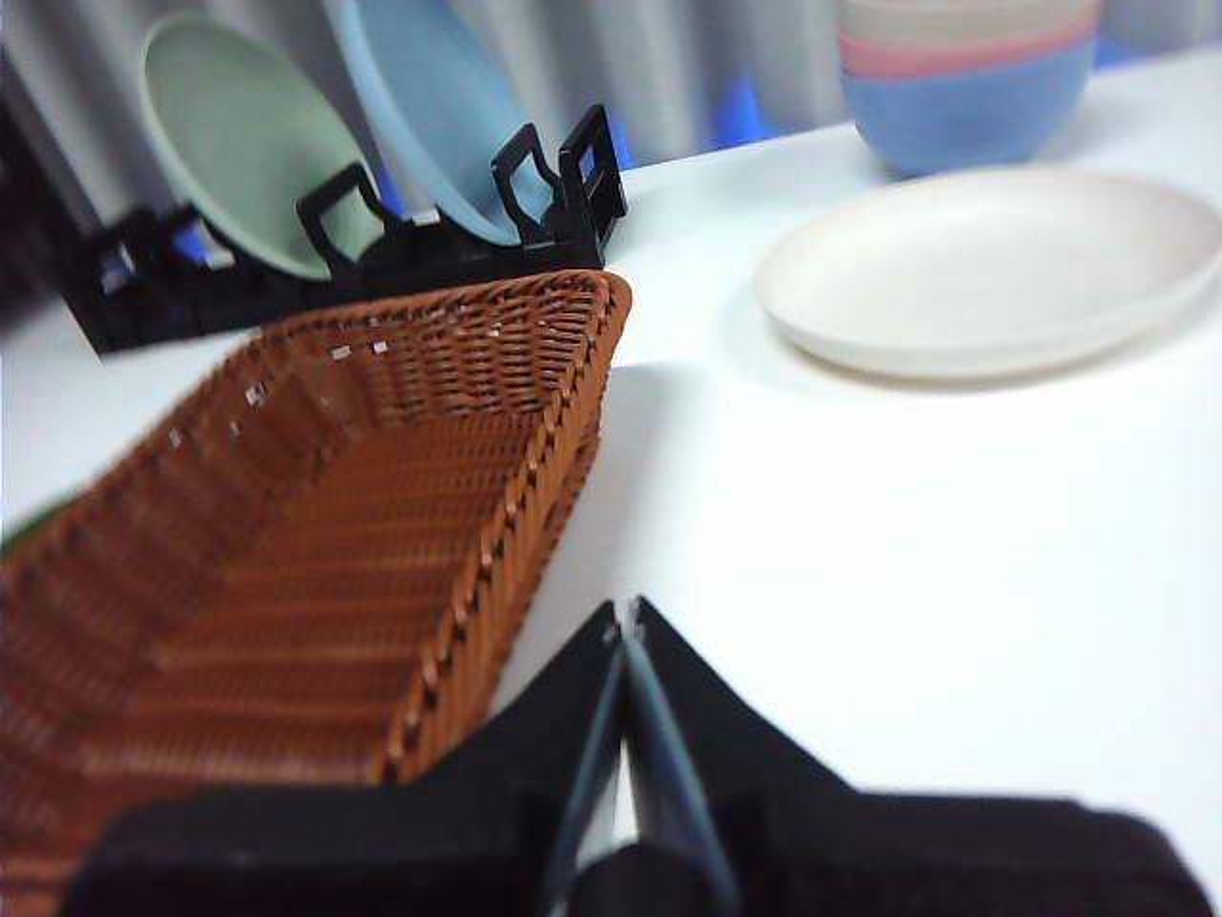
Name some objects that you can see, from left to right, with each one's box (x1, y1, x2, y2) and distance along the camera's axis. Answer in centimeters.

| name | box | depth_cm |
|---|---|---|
| brown wicker basket | [0, 271, 630, 915] | 34.7 |
| black dish rack | [57, 105, 626, 353] | 64.4 |
| light green plate | [139, 13, 382, 279] | 58.7 |
| light blue plate | [340, 0, 552, 245] | 57.0 |
| white plate | [756, 168, 1222, 378] | 41.2 |
| pink bowl | [840, 4, 1100, 78] | 50.1 |
| blue bowl | [844, 38, 1096, 174] | 46.8 |

